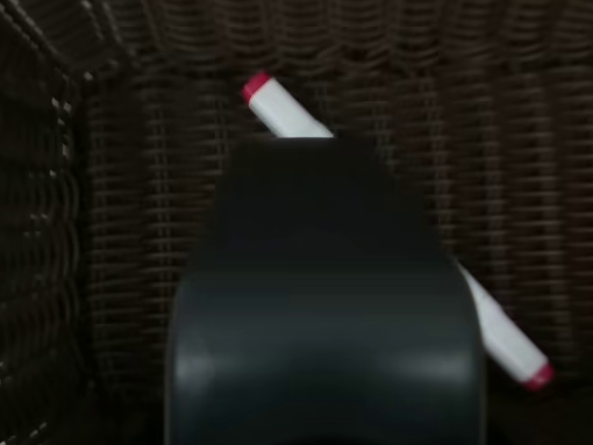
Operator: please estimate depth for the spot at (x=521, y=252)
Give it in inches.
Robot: ~10.8 in
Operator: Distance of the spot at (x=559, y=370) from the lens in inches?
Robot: ~10.6 in
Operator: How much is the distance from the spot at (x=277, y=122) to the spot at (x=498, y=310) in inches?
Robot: ~4.2 in
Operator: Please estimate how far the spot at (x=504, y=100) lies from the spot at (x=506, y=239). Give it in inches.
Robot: ~2.1 in
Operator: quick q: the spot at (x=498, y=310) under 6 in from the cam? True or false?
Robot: False
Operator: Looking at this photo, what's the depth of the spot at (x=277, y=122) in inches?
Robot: ~10.1 in
